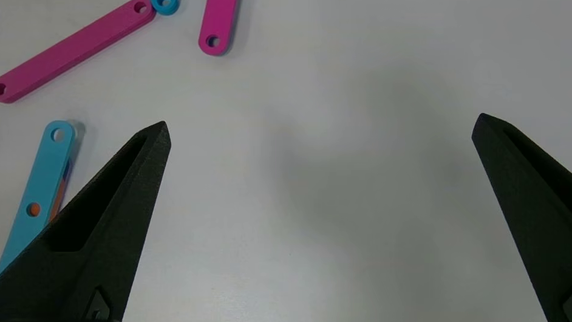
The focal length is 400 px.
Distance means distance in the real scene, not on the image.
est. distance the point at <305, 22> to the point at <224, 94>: 3.0 inches
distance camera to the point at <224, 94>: 10.7 inches
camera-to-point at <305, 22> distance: 10.9 inches
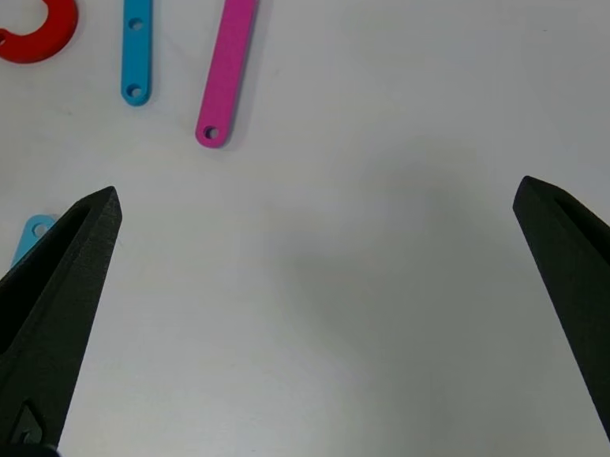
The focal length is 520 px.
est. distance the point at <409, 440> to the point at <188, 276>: 6.1 inches
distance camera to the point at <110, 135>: 13.0 inches
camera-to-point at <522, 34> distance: 13.7 inches
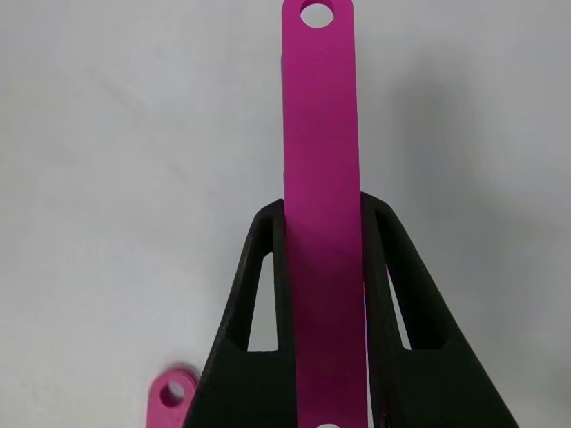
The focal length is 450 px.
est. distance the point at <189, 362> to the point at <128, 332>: 1.1 inches
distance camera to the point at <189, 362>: 6.7 inches
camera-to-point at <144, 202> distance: 7.2 inches
